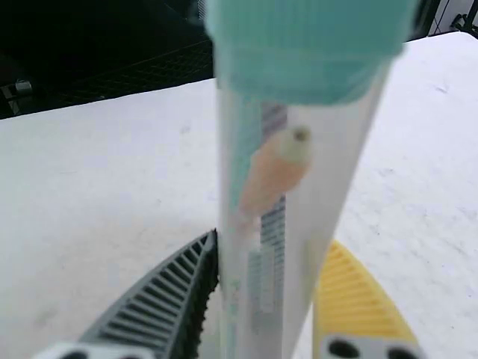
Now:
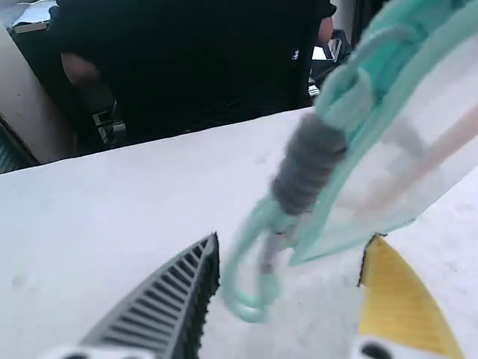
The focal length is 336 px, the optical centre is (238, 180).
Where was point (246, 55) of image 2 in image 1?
[168, 18]
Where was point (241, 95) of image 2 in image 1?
[166, 63]
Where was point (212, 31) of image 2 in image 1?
out of view
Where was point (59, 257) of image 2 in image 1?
out of view
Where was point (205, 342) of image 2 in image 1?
hidden
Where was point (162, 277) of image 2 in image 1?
on the gripper
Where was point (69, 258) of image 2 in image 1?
out of view
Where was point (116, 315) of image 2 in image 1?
on the gripper
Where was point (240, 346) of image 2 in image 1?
hidden
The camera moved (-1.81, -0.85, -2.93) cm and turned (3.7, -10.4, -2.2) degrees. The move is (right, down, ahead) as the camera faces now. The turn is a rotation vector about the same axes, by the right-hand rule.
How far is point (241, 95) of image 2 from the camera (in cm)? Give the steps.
In image 1: (166, 63)
Lens distortion: small
With the camera's turn undone = (166, 63) rotated by (-3.7, 10.4, 2.2) degrees = (233, 88)
Parallax in x = 233 - 241 = -8 px, too small to triangulate
Depth ~ 81.0 cm
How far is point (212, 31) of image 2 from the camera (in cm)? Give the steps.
In image 1: out of view, so can't triangulate
Depth ~ 67.2 cm
